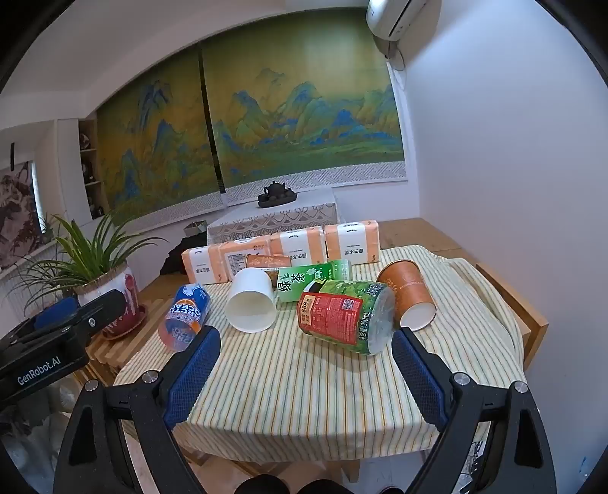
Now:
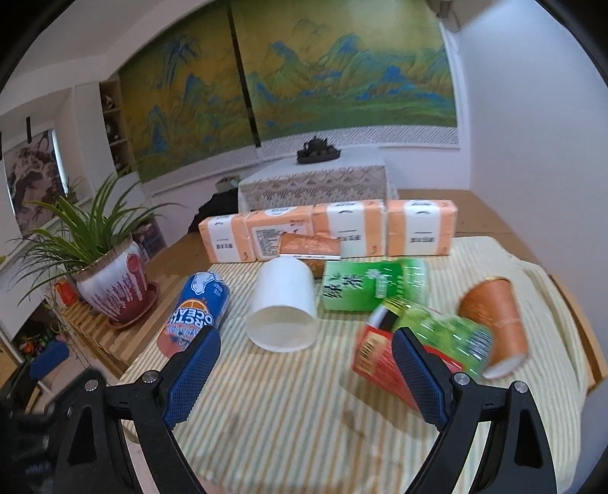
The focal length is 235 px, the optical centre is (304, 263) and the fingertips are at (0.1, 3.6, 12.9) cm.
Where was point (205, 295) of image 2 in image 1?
[194, 296]
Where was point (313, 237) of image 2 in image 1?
[270, 256]
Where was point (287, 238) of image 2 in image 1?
[251, 257]
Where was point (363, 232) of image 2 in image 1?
[308, 250]
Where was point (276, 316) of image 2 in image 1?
[247, 309]
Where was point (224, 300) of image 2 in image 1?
[207, 303]
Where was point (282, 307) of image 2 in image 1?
[251, 293]
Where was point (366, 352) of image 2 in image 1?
[304, 308]
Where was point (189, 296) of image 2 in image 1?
[182, 297]
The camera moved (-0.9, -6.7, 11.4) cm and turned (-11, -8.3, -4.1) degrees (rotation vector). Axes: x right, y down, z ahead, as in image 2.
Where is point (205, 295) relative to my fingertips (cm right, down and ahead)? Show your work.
Same point in image 1: (194, 296)
Lens distortion: small
With the camera's turn undone = (194, 296) rotated by (11, 8.3, 4.1) degrees = (233, 244)
Shift in y = 244 - 295 = -51 px
Pixels from centre = 244 - 263 = -19 px
Depth = (focal length × move down - pixels from centre × move ahead) / shift = (235 × (-6.7) - (-19) × 11.4) / (-51) = (-1574.5 - (-216.6)) / (-51) = -1357.9 / (-51) = 26.6 cm
Right of the camera ≈ -12.1 cm
Down from the camera ≈ 3.8 cm
From the fingertips = (right, down, depth) - fingertips = (-12.1, 3.8, 26.6) - (0.1, 3.6, 12.9) = (-12.2, 0.2, 13.7) cm
Between the fingers? no
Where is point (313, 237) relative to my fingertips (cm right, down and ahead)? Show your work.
Same point in image 1: (270, 256)
Lens distortion: small
With the camera's turn undone = (270, 256) rotated by (11, 8.3, 4.1) degrees = (306, 209)
Shift in y = 209 - 237 = -28 px
Pixels from centre = 209 - 263 = -54 px
Depth = (focal length × move down - pixels from centre × move ahead) / shift = (235 × (-6.7) - (-54) × 11.4) / (-28) = (-1574.5 - (-615.6)) / (-28) = -958.9 / (-28) = 34.2 cm
Right of the camera = (x - centre x) × depth / focal length = (313 - 304) × 34.2 / 235 = 1.3 cm
Down from the camera = (y - centre y) × depth / focal length = (237 - 263) × 34.2 / 235 = -3.8 cm
From the fingertips = (right, down, depth) - fingertips = (1.3, -3.8, 34.2) - (0.1, 3.6, 12.9) = (1.2, -7.4, 21.3) cm
Between the fingers? no
